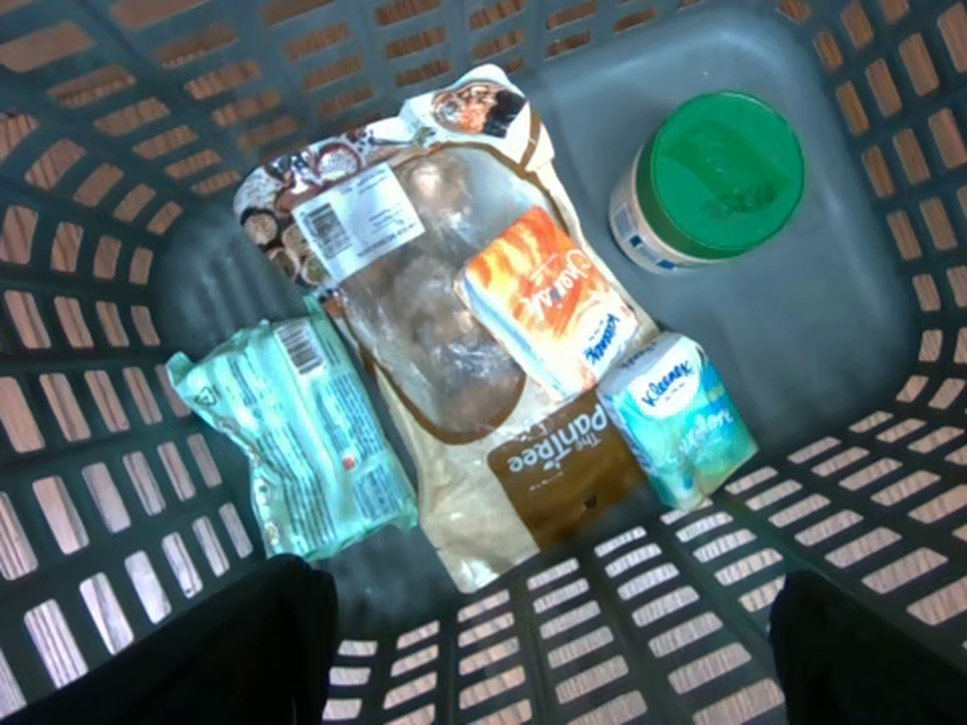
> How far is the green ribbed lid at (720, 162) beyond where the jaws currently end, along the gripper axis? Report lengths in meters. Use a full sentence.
Counting only the direction the gripper points, the green ribbed lid at (720, 162) is ahead of the jaw tips by 0.200 meters.
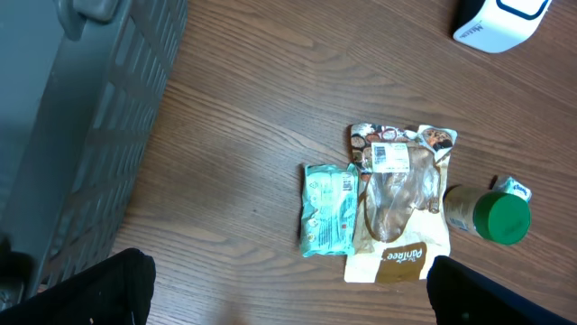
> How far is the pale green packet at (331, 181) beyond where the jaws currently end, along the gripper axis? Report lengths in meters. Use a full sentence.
Counting only the direction the gripper points, the pale green packet at (331, 181) is ahead of the jaw tips by 0.262 meters.
